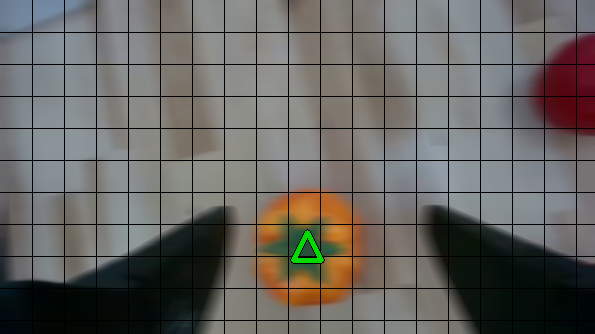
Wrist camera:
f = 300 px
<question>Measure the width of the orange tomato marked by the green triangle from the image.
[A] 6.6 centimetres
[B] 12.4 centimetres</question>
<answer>A</answer>
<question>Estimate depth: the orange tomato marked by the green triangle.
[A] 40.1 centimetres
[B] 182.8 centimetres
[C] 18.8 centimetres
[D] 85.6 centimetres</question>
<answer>C</answer>
